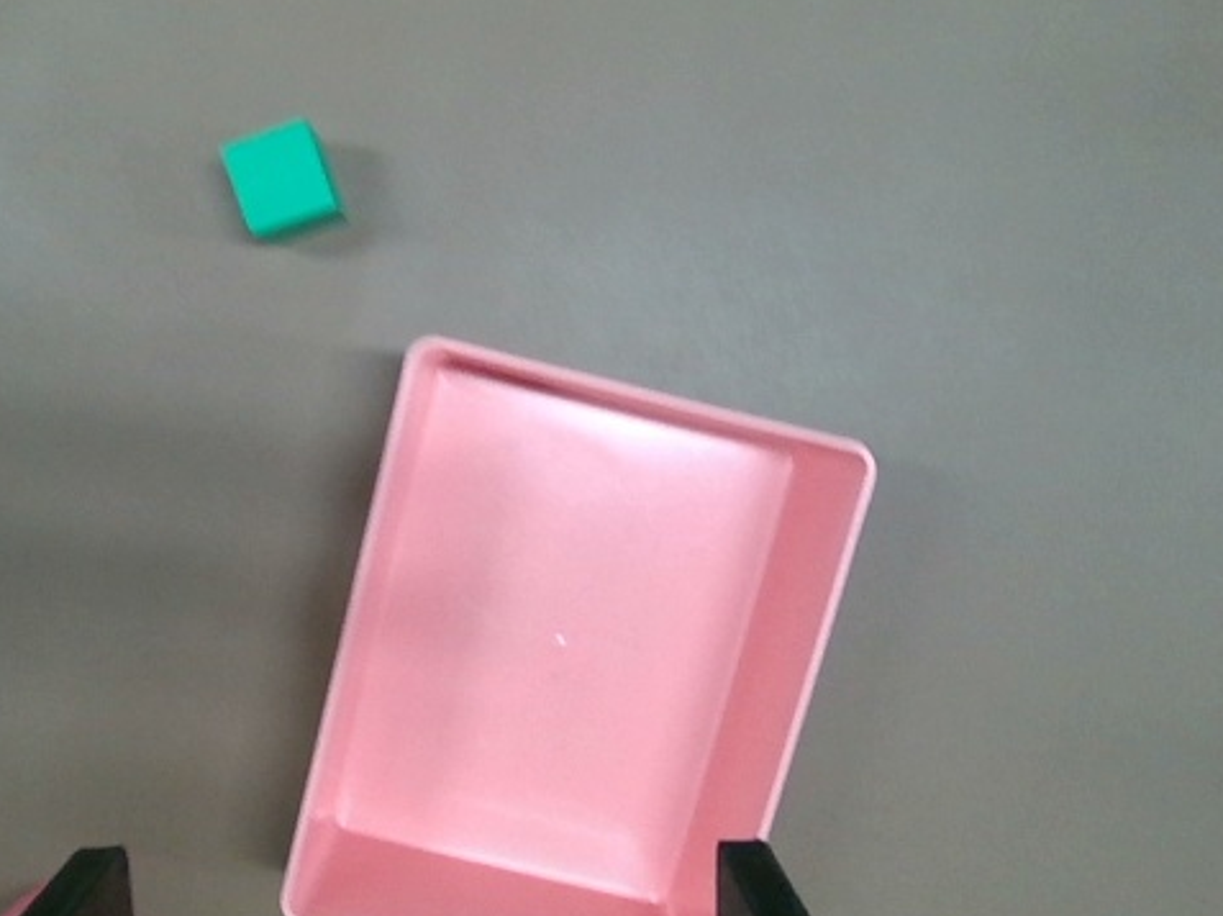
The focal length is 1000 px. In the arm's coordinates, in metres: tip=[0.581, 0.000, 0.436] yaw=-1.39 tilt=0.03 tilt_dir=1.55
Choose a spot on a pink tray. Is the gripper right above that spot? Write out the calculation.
Pink tray: pixel (601, 576)
Spot straight below the gripper: (485, 516)
Error right in the picture ≈ 0.068 m
Error up in the picture ≈ -0.037 m
Picture right, in the arm's axes = (cos(yaw), sin(yaw)) = (cos(-1.39), sin(-1.39)) = (0.180, -0.984)
Picture up, in the arm's axes = (-sin(yaw), cos(yaw)) = (0.984, 0.180)
Move = error right · picture right + error up · picture up = 0.068 · (0.180, -0.984) + (-0.037) · (0.984, 0.180) = (-0.024, -0.074) m
New position = tip + move = (0.581, 0.000) + (-0.024, -0.074) = (0.557, -0.074) m
Length of the move = √((-0.024)² + (-0.074)²) = 0.078 m
Lined up (within 0.02 m)? 0.078 ≥ 0.02, so no
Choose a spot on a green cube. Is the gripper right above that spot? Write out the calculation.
Green cube: pixel (275, 165)
Spot straight below the gripper: (485, 516)
Error right in the picture ≈ -0.109 m
Error up in the picture ≈ 0.195 m
Picture right, in the arm's axes = (cos(yaw), sin(yaw)) = (cos(-1.39), sin(-1.39)) = (0.180, -0.984)
Picture up, in the arm's axes = (-sin(yaw), cos(yaw)) = (0.984, 0.180)
Move = error right · picture right + error up · picture up = -0.109 · (0.180, -0.984) + 0.195 · (0.984, 0.180) = (0.172, 0.142) m
New position = tip + move = (0.581, 0.000) + (0.172, 0.142) = (0.753, 0.142) m
Length of the move = √(0.172² + 0.142²) = 0.223 m
Lined up (within 0.02 m)? 0.223 ≥ 0.02, so no
